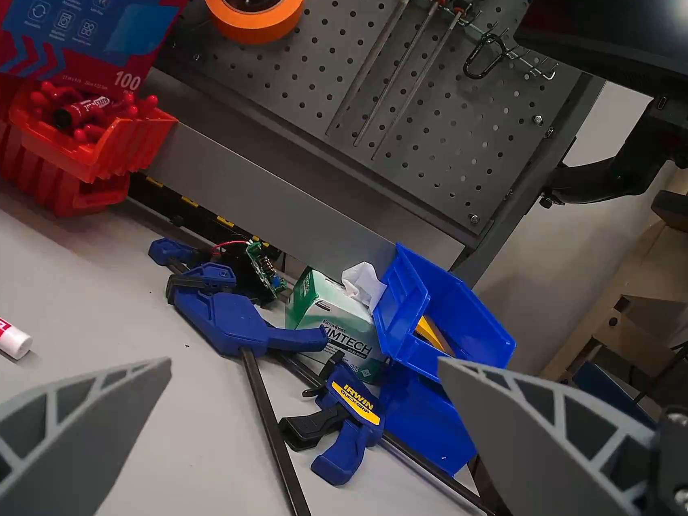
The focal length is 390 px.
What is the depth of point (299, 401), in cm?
37.9
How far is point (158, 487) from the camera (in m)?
0.23
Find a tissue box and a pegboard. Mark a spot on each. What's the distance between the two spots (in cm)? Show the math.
Tissue box: pixel (317, 303), depth ≈ 44.5 cm
Pegboard: pixel (454, 156), depth ≈ 50.0 cm
Offset across the image ≈ 25.8 cm
Depth offset = 50.0 - 44.5 = 5.5 cm
Total distance = sqrt(offset across the image^2 + depth offset^2) = sqrt(25.8^2 + 5.5^2) = 26.4 cm
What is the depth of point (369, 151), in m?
0.51
